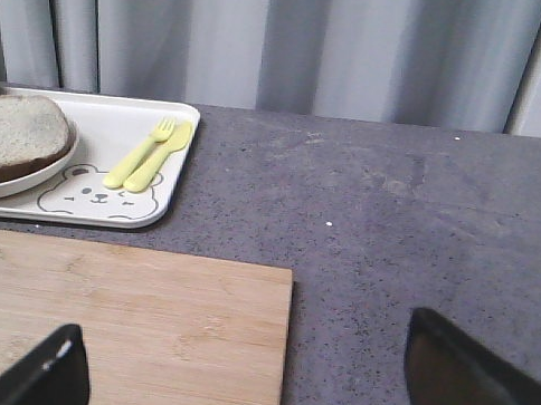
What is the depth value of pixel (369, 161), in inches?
Its depth is about 25.5 inches.
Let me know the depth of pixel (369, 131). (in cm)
The camera is 71.6 centimetres from pixel (369, 131).
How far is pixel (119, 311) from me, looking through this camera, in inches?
I'd say 15.4 inches.
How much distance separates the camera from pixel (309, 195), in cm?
The depth is 57.4 centimetres.
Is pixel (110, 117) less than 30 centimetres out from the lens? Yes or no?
no
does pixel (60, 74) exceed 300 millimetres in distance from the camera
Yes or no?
yes
